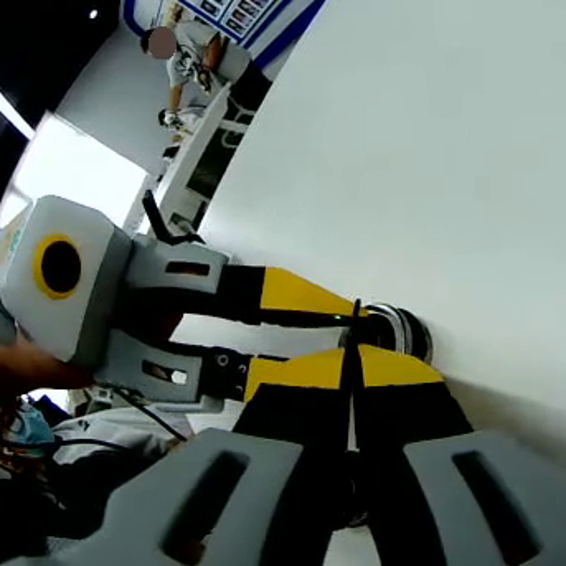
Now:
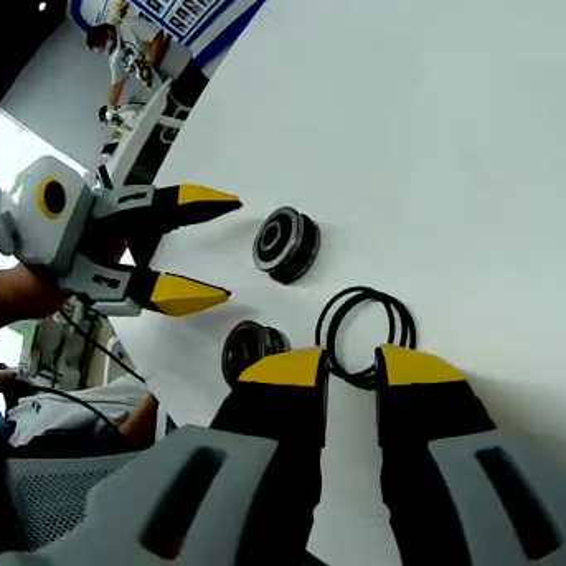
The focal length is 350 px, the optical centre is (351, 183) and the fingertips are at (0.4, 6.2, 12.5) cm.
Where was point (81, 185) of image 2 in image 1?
[107, 239]
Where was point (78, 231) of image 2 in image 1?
[105, 308]
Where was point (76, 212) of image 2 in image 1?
[98, 285]
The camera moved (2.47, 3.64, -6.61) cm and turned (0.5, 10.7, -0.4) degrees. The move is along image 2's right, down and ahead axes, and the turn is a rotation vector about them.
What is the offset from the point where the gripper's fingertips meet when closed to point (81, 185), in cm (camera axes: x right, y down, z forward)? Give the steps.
In image 1: (107, 239)
Lens distortion: too large to triangulate
Estimated depth ≈ 20.5 cm
Right of the camera ≈ -20.2 cm
Down from the camera ≈ 0.2 cm
From the fingertips = (right, down, depth) − fingertips = (-20.2, 0.2, 20.5) − (0.4, 6.2, 12.5) = (-20.6, -6.0, 8.0) cm
Would closing now pinch that exact spot? no
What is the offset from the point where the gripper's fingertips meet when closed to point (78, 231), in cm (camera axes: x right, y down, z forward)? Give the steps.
In image 1: (105, 308)
Lens distortion: too large to triangulate
Estimated depth ≈ 20.1 cm
Right of the camera ≈ -20.4 cm
Down from the camera ≈ 3.6 cm
From the fingertips = (right, down, depth) − fingertips = (-20.4, 3.6, 20.1) − (0.4, 6.2, 12.5) = (-20.8, -2.6, 7.6) cm
Would closing now pinch that exact spot? no
